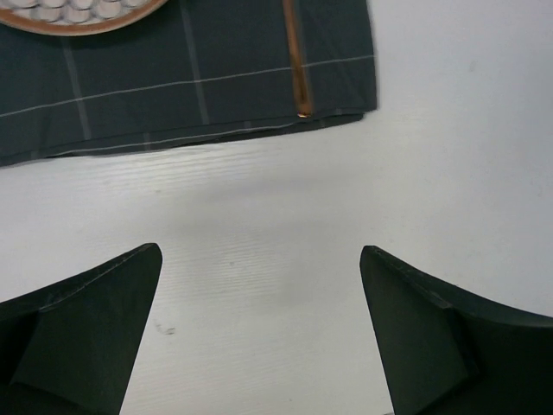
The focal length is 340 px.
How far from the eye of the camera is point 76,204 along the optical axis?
0.934 feet

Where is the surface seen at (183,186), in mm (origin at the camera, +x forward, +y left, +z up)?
(299, 79, 24)

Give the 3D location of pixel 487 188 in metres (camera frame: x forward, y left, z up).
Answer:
(0.356, -0.229, 0.027)

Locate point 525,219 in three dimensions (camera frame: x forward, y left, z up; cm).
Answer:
(37.0, -28.0, -0.7)

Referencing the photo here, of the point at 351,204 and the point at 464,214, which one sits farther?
the point at 464,214

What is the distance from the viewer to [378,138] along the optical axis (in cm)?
32.7

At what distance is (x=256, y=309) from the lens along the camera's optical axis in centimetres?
32.4

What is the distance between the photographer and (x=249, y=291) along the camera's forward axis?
12.65 inches

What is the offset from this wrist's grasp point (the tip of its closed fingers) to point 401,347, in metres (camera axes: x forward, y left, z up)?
(-0.046, -0.045, -0.024)

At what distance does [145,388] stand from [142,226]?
0.504ft

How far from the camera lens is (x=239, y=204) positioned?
1.017 feet

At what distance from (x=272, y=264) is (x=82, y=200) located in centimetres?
17.7

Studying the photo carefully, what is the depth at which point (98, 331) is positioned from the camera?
0.320 feet

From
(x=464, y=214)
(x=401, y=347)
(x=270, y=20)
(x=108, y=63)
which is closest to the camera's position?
(x=401, y=347)

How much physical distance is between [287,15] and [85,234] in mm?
258

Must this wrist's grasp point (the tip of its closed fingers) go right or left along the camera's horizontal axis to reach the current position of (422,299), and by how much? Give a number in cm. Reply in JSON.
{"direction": "right", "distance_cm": 4.5}

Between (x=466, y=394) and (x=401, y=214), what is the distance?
287 mm

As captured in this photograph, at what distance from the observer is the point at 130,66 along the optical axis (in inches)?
10.68

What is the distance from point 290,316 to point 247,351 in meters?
0.05

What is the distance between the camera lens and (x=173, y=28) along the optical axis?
27.6cm

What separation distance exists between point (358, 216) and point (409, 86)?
0.446ft

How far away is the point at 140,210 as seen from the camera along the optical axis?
29.5cm

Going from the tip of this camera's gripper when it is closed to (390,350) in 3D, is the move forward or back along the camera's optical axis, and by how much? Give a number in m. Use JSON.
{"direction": "back", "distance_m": 0.037}

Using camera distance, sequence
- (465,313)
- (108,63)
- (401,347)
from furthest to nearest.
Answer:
(108,63), (401,347), (465,313)

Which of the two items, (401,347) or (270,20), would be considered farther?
(270,20)

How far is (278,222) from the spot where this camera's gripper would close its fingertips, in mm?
170

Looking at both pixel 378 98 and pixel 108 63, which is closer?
pixel 108 63
